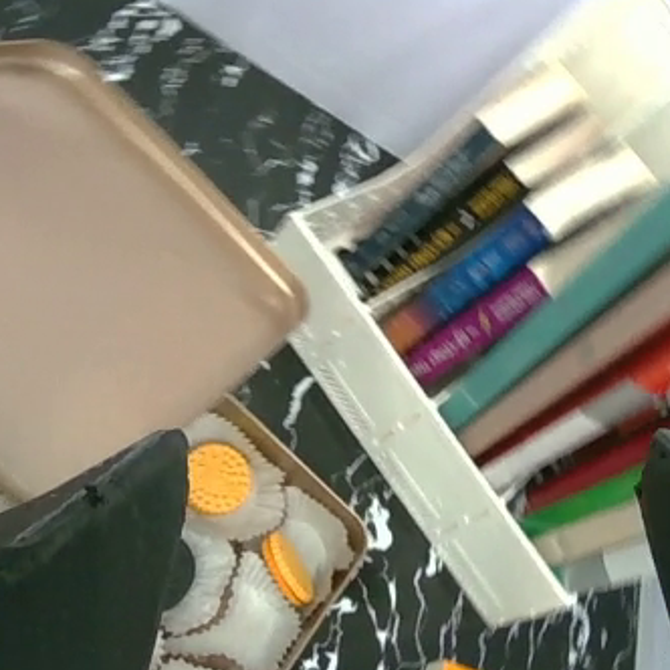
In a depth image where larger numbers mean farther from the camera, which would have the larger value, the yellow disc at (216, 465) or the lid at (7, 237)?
The yellow disc.
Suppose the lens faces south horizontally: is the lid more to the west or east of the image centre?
East.
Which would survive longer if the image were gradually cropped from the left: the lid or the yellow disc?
The yellow disc.
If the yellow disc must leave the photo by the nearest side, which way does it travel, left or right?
Left.
